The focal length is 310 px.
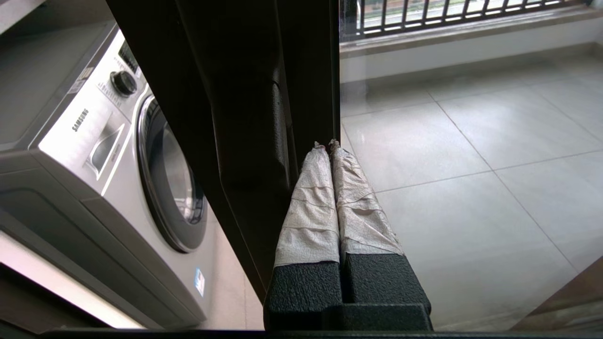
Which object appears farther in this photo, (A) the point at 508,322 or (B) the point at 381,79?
(B) the point at 381,79

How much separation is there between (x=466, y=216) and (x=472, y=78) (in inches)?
38.63

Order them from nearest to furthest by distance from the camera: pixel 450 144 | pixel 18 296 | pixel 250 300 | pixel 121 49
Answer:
pixel 18 296 < pixel 121 49 < pixel 250 300 < pixel 450 144

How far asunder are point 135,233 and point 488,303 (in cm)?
112.3

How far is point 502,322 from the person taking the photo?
3.305ft

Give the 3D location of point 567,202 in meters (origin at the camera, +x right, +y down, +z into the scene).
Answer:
(1.102, 0.123, 1.261)

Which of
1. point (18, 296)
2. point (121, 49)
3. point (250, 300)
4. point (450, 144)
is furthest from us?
point (450, 144)

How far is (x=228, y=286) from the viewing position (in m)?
1.154

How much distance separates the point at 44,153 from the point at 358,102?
150.2cm

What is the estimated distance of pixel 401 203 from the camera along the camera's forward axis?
131.9 centimetres

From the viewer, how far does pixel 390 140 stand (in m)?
1.547

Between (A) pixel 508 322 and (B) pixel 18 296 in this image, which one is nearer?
(B) pixel 18 296

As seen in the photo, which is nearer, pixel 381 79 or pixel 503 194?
pixel 503 194

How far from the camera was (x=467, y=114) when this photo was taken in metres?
1.635

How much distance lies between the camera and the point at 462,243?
3.899 ft

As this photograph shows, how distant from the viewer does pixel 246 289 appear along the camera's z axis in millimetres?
1128

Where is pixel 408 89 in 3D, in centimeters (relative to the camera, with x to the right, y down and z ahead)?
(61.1, -49.0, 177.2)

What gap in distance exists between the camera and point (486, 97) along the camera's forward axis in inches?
66.93

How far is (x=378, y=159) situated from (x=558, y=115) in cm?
99.4

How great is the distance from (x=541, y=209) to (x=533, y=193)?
0.267 ft

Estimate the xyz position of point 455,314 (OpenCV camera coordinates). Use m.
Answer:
(0.520, 0.482, 1.032)

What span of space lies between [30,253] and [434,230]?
122.1cm

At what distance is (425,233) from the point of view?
122.4 cm
